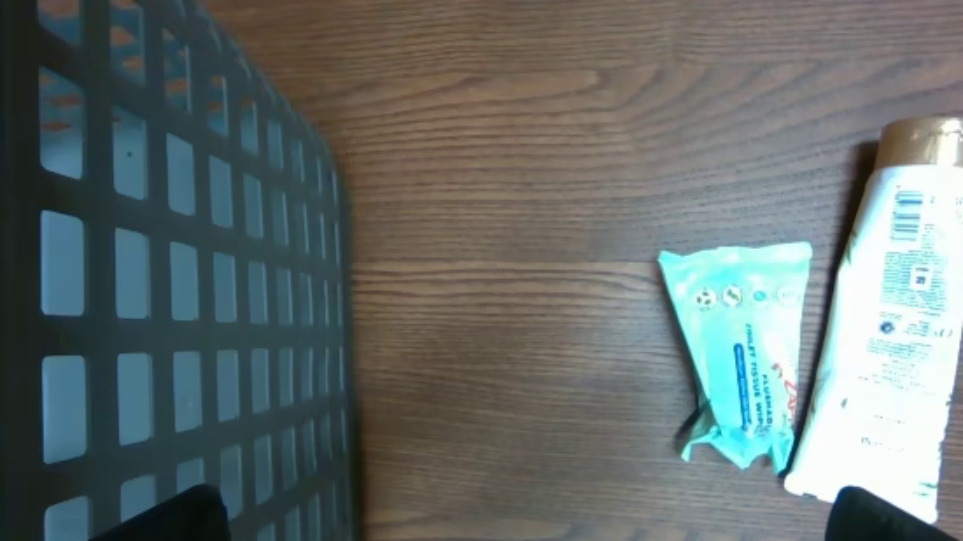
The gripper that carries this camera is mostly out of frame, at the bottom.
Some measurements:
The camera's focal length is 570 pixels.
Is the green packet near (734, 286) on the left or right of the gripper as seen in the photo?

My answer: right.

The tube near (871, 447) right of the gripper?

yes

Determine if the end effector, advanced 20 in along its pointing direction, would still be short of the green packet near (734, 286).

no

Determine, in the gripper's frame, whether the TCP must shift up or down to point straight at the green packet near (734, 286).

It's down.

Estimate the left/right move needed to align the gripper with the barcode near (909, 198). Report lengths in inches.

Should be 8.0 in to the right.

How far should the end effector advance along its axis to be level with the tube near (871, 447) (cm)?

About 17.3 cm.

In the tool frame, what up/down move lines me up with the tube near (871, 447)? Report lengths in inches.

Move 4.9 in down.

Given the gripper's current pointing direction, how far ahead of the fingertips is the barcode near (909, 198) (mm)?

Still 220 mm.

